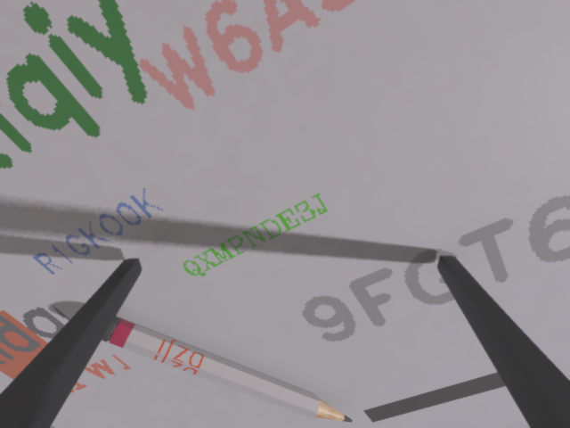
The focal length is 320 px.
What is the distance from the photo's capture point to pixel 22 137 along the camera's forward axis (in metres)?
0.092

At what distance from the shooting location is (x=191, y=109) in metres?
0.086

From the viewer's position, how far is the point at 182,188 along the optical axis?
0.097m

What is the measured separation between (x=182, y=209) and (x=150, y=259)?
0.024 m

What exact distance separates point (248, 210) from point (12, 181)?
2.86 inches

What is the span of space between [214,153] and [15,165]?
6.0 centimetres

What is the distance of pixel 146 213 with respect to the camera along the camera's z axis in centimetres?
10.2

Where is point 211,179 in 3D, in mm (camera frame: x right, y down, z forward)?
(-22, -10, 96)

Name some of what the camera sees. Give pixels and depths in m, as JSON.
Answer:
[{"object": "pencil", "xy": [217, 370], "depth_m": 0.128}]

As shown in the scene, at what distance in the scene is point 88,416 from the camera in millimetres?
161

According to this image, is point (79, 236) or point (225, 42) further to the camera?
point (79, 236)

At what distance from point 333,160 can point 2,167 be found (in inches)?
3.87

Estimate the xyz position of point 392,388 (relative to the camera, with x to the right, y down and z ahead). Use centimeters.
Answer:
(4.7, 7.6, 14.0)

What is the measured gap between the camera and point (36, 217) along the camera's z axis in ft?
0.343

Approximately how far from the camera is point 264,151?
9.1cm

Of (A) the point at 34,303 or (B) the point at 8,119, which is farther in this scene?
(A) the point at 34,303

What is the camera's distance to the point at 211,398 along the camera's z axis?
0.488 ft
